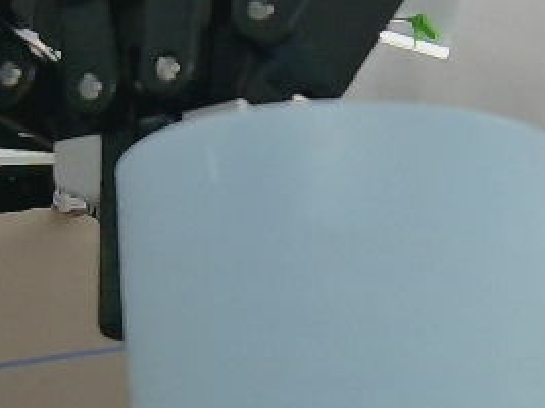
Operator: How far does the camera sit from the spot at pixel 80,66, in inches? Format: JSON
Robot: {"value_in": 7.5}
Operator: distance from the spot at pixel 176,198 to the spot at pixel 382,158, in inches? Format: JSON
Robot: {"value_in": 1.2}
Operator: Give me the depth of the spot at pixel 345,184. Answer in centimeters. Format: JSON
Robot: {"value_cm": 12.3}
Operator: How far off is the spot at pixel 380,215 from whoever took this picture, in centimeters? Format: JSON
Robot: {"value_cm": 12.3}
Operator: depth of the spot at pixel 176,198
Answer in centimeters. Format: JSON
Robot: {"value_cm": 13.3}
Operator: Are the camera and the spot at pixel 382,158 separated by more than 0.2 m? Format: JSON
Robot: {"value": false}
